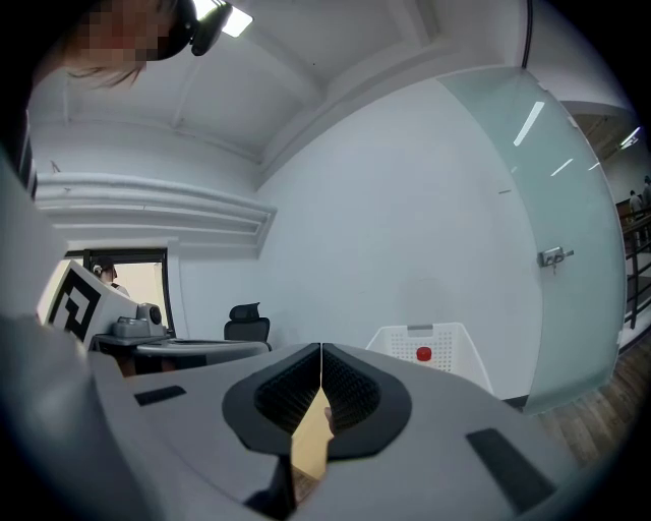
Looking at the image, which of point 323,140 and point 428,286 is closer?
point 428,286

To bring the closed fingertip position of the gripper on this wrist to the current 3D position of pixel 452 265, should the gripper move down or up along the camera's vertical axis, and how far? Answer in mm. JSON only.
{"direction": "up", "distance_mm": 61}

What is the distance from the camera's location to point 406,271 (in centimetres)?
89.7

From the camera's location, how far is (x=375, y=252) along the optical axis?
1011 millimetres

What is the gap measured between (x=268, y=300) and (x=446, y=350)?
1728 millimetres

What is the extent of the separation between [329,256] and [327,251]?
0.047 metres

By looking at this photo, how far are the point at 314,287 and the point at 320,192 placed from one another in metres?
0.827

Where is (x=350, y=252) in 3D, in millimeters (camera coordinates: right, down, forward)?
(201, -100, 1123)

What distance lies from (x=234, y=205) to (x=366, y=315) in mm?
1532

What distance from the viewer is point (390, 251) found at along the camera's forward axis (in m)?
0.954

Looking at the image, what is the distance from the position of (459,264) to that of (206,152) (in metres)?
2.806

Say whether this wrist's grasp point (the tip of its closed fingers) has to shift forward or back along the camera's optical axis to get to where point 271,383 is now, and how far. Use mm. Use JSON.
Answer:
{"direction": "back", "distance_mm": 46}

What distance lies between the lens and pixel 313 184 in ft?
4.282

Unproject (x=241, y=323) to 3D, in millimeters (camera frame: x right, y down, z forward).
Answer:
(-732, 508, 1247)

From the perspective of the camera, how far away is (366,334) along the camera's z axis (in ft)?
3.478

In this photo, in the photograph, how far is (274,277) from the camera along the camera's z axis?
1664mm

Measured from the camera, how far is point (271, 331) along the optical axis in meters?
1.753

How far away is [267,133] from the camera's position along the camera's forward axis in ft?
5.761

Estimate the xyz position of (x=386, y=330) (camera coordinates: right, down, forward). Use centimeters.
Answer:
(21.7, 22.0, 48.9)

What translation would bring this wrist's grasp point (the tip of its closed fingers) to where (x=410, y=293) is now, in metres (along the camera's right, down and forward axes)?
(0.553, 0.117, 0.777)

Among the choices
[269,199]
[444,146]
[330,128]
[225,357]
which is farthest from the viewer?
[269,199]

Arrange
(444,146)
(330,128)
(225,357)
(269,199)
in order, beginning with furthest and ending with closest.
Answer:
(269,199) > (330,128) > (444,146) > (225,357)

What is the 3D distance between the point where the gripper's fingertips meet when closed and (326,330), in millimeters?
1272

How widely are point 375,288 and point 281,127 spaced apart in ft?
8.049

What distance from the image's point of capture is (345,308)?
3.816 ft

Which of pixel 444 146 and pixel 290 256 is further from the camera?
pixel 290 256

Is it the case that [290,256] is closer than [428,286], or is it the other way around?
[428,286]
